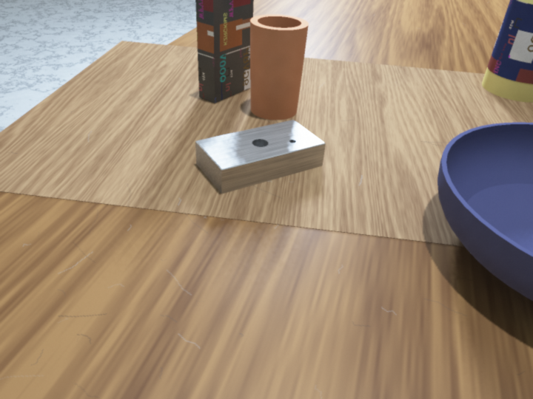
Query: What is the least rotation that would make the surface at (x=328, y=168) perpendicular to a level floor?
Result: 90 degrees
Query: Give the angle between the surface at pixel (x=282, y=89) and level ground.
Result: 88 degrees
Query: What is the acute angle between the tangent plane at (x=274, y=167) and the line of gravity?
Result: 0 degrees
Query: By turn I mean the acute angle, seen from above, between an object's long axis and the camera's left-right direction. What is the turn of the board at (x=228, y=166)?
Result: 30 degrees
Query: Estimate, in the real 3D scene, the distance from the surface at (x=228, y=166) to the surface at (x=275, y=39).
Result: 0.098 m
